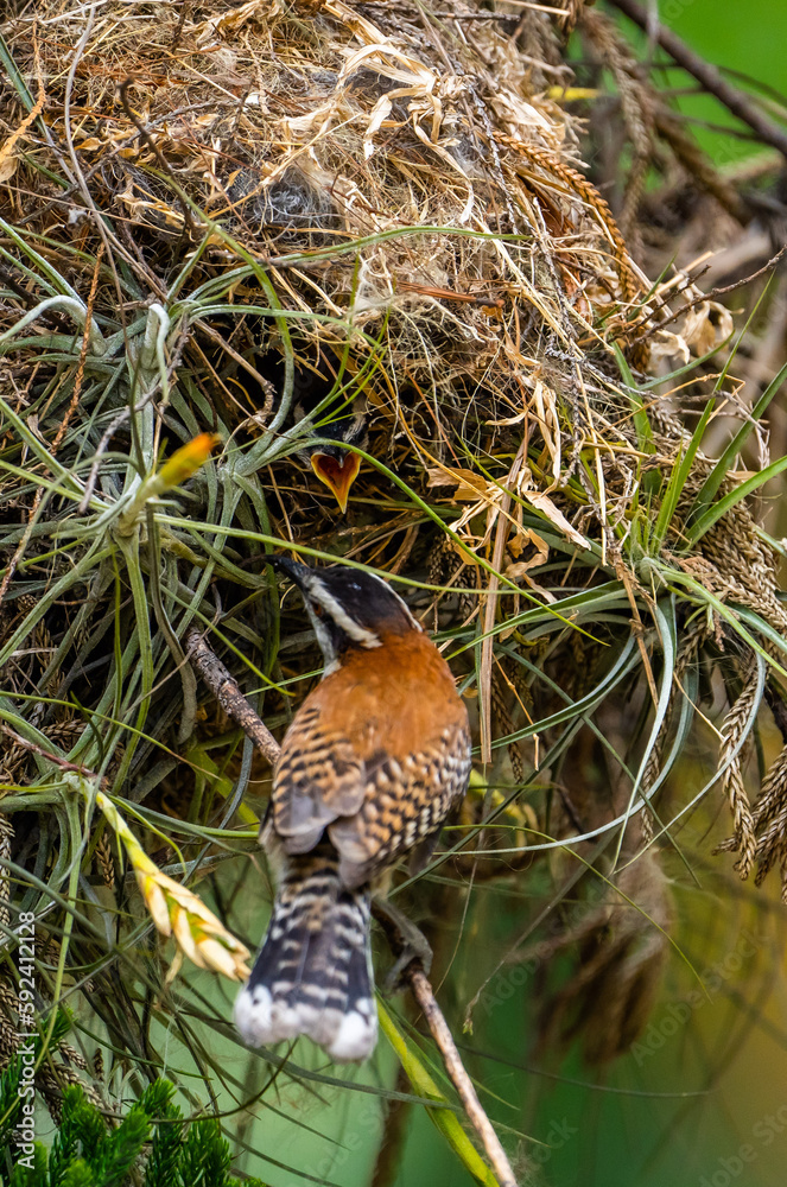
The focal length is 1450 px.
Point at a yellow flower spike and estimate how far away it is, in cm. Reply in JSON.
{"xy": [176, 905], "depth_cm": 39.3}
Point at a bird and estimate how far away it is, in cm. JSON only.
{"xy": [349, 806], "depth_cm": 48.5}
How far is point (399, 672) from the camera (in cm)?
51.8
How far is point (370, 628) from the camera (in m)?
0.52
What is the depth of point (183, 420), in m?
0.56
